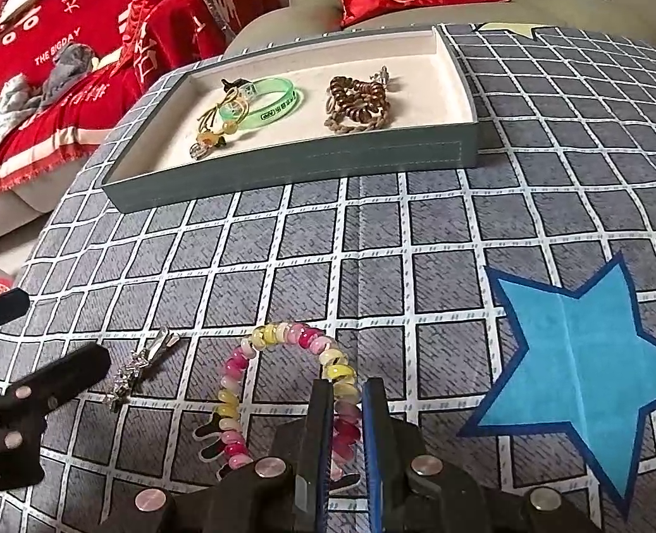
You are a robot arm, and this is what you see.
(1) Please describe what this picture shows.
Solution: A robotic gripper is positioned over a beaded loop on a checked tablecloth, with a shallow tray of bracelets and hair ties behind it and a red cover in the background.
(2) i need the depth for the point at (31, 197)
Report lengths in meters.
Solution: Around 1.165 m.
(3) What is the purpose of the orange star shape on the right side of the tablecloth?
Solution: The star on the right is blue, not orange; it appears decorative.
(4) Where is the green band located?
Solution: In the shallow tray.
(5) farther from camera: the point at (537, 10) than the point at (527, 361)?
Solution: yes
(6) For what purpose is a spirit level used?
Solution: A spirit level is used to check whether a surface is perfectly horizontal or vertical.
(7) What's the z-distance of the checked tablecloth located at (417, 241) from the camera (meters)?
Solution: Approximately 0.212 m.
